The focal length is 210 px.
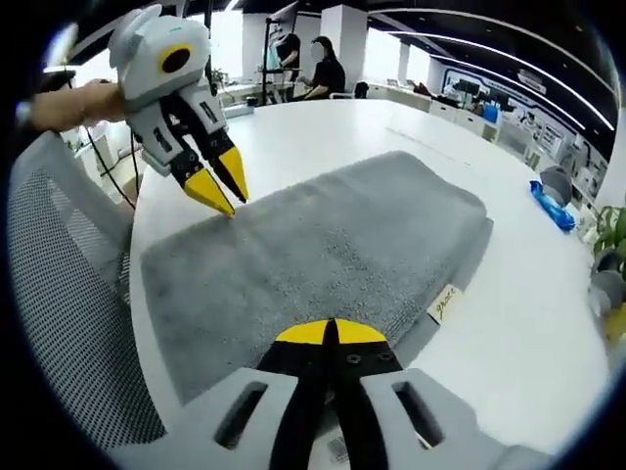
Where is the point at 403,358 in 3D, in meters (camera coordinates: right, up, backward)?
(0.051, -0.084, -0.107)

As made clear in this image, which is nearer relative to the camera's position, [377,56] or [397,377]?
[397,377]

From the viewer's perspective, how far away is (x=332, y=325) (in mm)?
105

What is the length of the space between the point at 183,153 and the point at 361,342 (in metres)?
0.177

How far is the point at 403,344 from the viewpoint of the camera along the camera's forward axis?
0.376 ft

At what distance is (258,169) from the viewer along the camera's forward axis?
27.3 centimetres

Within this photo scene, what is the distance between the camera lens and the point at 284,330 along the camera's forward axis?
4.54 inches

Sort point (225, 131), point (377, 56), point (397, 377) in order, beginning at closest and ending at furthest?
point (397, 377) → point (225, 131) → point (377, 56)

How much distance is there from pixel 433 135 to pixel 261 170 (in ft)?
1.678

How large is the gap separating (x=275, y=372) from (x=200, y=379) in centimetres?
7.3

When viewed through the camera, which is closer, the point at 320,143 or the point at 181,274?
the point at 181,274

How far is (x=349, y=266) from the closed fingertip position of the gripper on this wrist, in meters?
0.036

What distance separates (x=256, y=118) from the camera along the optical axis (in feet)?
1.668

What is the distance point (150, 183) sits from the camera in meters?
0.255

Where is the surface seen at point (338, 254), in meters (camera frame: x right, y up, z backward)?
(0.011, -0.020, -0.159)

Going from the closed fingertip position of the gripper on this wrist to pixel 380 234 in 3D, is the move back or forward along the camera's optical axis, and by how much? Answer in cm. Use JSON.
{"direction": "forward", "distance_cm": 4.8}

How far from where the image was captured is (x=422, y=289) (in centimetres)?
13.6

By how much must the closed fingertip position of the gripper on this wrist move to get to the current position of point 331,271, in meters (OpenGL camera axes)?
(-0.006, 0.024, -0.020)

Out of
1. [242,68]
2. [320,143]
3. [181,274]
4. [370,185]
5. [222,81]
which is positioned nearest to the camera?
[181,274]

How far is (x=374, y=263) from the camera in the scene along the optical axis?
153mm

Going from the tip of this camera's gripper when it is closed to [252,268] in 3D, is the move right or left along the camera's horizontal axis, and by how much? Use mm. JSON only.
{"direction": "left", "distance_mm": 64}

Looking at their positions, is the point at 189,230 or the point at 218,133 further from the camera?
the point at 189,230

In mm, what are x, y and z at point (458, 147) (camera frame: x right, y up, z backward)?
(378, 228, -461)

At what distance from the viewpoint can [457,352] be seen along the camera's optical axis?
0.106 metres

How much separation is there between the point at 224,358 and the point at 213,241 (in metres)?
0.103

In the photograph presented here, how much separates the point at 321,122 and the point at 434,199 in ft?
1.206

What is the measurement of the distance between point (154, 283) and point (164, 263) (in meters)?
0.022
